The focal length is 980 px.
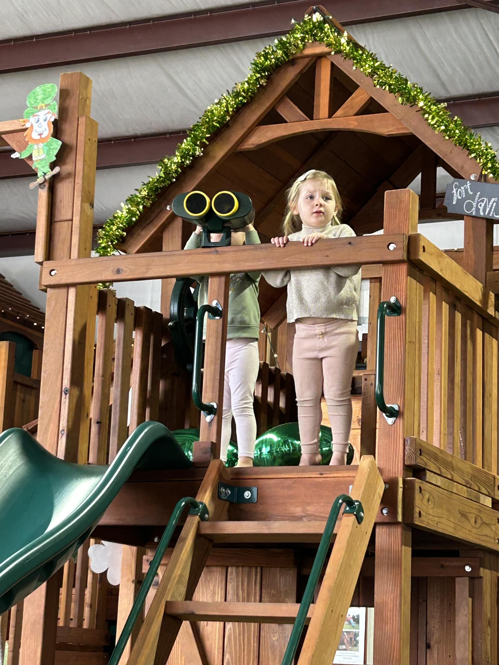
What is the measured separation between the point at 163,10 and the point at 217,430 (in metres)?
4.48

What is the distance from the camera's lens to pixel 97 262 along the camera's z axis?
3.85 meters

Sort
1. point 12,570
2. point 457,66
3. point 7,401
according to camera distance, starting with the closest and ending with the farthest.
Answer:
point 12,570, point 7,401, point 457,66

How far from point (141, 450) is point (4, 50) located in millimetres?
5320

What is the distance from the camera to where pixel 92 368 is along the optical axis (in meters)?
3.92

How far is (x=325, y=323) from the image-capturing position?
3.98 m

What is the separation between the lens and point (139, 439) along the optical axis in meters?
3.18

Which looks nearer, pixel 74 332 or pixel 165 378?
pixel 74 332

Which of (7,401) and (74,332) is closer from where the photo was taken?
(74,332)

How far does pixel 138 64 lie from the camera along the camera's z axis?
298 inches

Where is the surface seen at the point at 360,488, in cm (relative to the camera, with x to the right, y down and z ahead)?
(35, 49, 307)

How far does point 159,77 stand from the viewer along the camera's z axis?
25.3 feet

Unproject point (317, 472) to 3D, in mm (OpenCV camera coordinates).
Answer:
(236, 488, 3406)

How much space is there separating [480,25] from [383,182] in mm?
1585

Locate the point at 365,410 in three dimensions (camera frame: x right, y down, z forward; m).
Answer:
(0.51, 0.34, 4.27)

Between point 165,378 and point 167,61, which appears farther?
point 167,61

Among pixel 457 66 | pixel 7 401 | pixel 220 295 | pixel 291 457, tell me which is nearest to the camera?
pixel 220 295

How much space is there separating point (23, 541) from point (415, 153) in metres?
3.70

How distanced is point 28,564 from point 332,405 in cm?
154

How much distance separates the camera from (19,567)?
2.72 m

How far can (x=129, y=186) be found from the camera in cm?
965

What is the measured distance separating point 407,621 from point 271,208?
9.97ft

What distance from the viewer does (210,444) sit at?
3564mm
